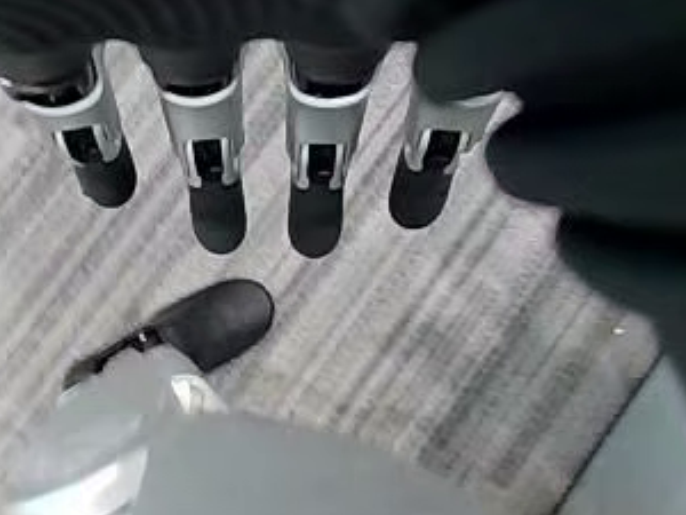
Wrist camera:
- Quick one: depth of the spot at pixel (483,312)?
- 60 cm
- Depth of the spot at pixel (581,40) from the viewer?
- 6 cm
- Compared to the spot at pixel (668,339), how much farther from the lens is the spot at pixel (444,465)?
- 51 cm
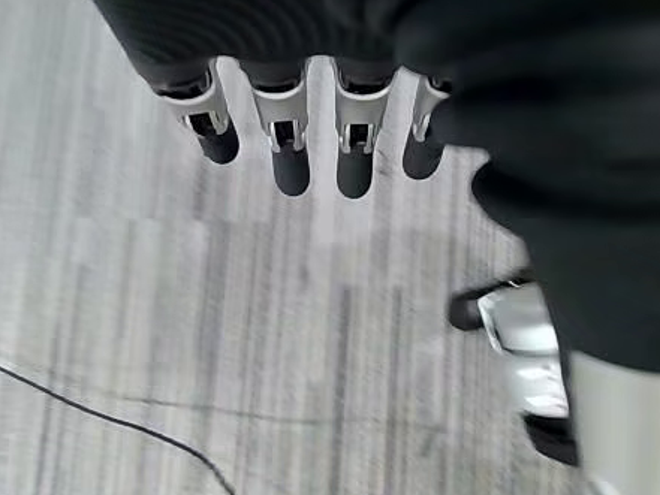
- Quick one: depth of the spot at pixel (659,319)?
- 7 cm
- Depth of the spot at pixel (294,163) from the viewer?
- 21 cm
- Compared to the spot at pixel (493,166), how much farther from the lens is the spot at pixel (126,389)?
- 63 cm
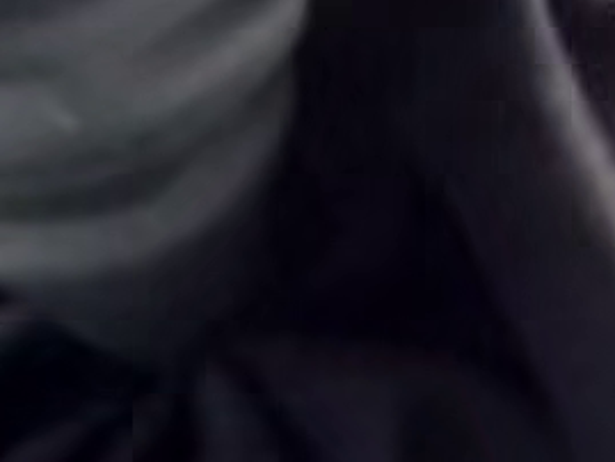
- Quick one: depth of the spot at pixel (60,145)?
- 6 cm
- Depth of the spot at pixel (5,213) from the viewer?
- 6 cm
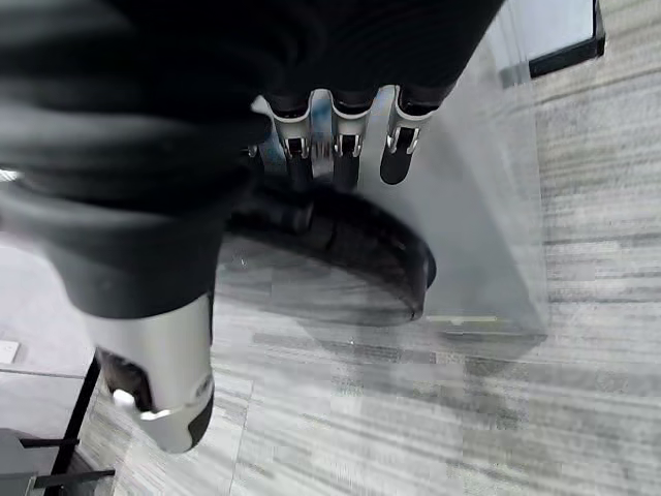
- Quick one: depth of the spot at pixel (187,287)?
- 6 cm
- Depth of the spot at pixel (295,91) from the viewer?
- 7 cm
